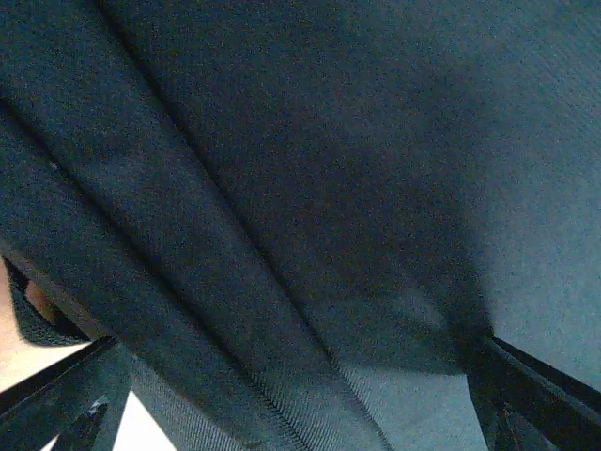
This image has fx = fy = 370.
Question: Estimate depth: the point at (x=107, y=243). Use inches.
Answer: roughly 3.3 inches

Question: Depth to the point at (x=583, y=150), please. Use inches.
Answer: roughly 3.2 inches

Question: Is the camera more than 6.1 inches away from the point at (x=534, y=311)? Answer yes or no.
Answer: no

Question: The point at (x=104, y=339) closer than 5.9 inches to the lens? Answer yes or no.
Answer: yes

